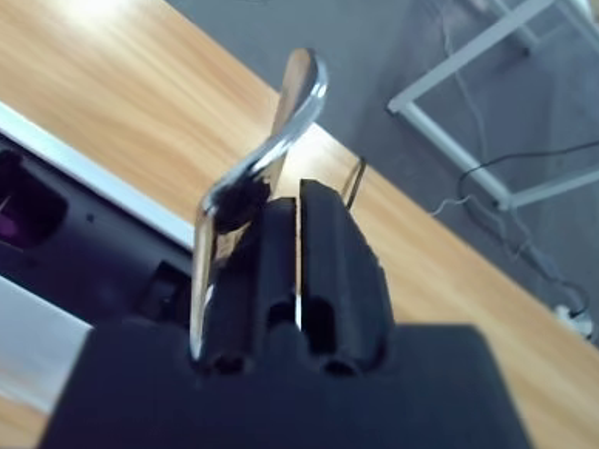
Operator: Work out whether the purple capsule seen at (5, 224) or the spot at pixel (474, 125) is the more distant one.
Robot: The farther one is the spot at pixel (474, 125).
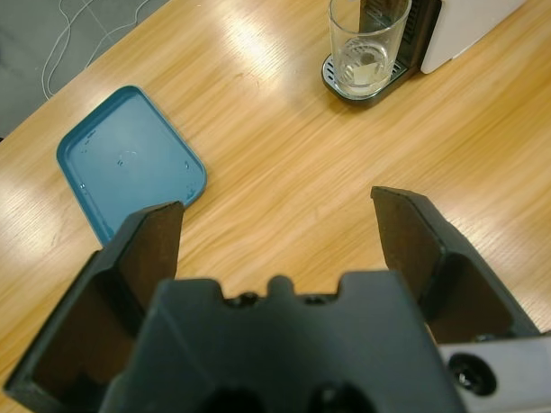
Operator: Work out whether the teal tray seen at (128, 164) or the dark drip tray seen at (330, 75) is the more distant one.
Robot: The farther one is the teal tray.
